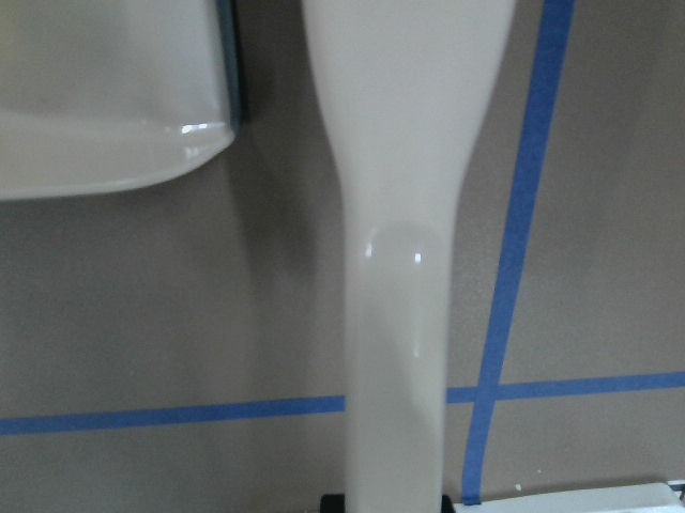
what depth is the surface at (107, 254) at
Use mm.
Looks like 181mm.
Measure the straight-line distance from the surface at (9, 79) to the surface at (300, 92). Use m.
Approximately 0.087m.
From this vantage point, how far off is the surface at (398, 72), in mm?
Maybe 96mm.
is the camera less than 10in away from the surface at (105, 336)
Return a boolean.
true
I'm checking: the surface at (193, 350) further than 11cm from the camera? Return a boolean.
true
